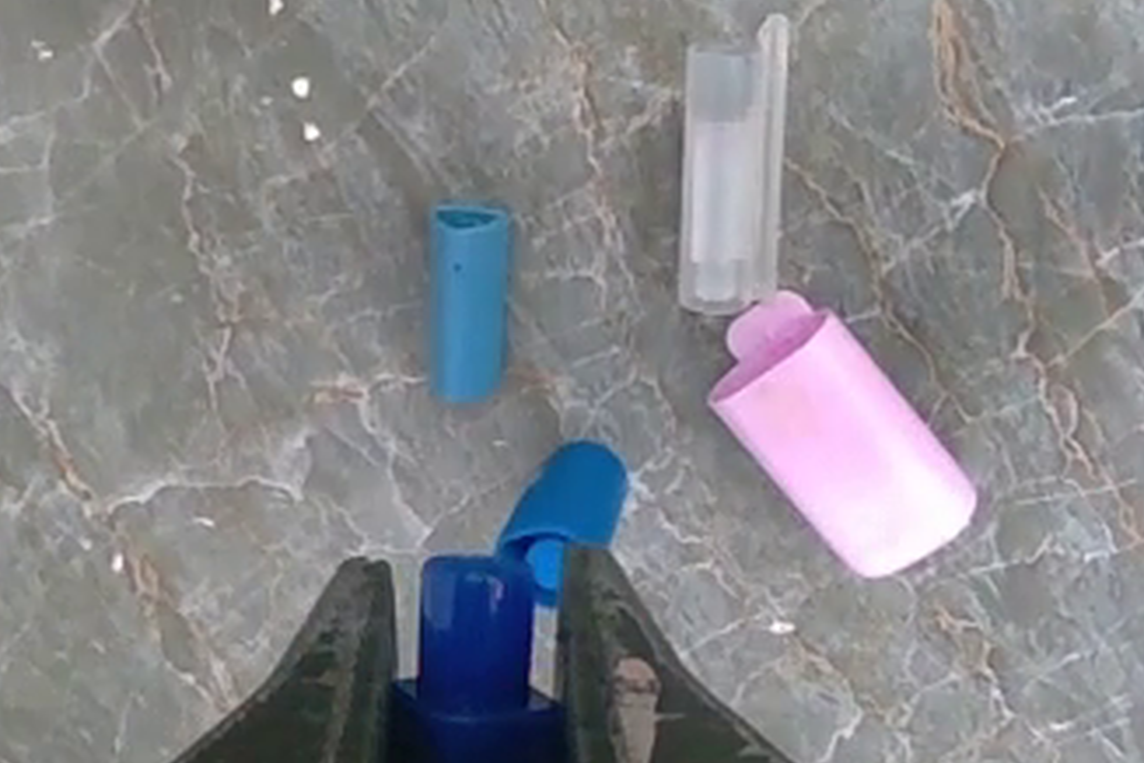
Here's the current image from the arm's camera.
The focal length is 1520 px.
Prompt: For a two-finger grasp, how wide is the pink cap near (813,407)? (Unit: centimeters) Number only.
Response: 2.2

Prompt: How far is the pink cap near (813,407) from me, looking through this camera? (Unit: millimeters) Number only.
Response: 225

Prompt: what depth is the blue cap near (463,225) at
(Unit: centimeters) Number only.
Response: 24.0

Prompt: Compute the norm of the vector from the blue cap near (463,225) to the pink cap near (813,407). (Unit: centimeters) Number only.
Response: 6.1

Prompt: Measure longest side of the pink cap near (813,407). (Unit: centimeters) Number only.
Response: 4.6

